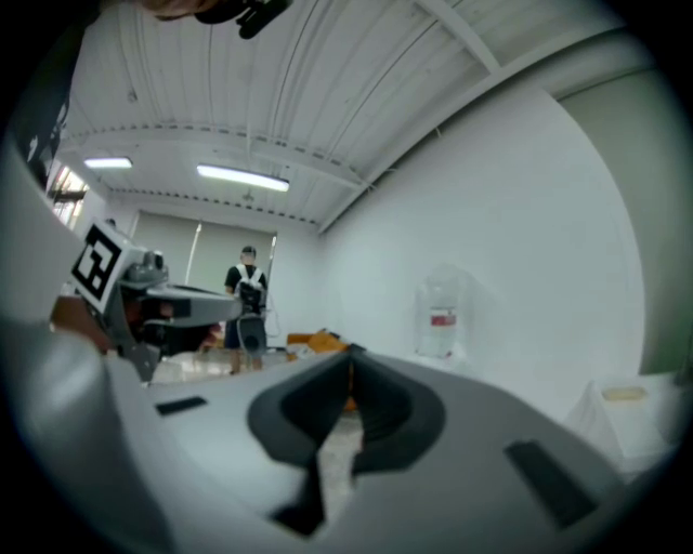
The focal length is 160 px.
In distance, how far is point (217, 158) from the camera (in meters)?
1.530

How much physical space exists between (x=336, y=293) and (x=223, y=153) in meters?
2.679

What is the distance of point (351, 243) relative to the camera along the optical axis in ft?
8.131

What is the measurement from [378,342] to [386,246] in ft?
3.319

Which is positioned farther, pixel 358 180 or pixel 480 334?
pixel 358 180

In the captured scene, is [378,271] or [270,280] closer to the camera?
[378,271]

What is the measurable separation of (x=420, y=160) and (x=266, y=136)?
66.37 inches

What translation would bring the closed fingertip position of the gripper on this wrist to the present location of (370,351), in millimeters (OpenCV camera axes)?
(231, 803, 1545)

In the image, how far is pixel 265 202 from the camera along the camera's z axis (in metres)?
2.882

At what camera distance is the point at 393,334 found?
140.2 centimetres

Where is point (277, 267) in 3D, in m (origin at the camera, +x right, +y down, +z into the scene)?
(-1.527, -0.093, 3.264)

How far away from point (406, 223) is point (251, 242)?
3.274 meters

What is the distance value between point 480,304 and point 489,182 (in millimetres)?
786

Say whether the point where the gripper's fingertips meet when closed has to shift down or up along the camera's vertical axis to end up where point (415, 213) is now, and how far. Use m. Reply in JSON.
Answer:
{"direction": "up", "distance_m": 0.586}

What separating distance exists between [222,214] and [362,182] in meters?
2.996

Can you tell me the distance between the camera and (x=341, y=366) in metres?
0.095

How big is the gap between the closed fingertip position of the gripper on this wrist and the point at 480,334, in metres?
1.042

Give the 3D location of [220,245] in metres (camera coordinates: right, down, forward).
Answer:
(-2.812, -0.588, 2.960)

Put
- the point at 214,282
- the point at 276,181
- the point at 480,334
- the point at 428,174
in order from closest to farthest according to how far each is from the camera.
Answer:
1. the point at 480,334
2. the point at 428,174
3. the point at 276,181
4. the point at 214,282

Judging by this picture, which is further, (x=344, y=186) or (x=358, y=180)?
(x=344, y=186)

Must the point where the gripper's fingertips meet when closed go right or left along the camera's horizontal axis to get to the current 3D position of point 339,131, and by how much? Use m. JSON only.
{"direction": "left", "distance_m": 0.108}

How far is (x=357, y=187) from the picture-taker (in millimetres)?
2073

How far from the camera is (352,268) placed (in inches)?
91.13

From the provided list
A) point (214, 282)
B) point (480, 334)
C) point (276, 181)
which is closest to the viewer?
point (480, 334)

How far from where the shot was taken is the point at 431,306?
2.763ft

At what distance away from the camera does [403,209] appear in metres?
1.534

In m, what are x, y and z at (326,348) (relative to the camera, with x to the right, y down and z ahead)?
(-0.318, 1.036, 2.059)
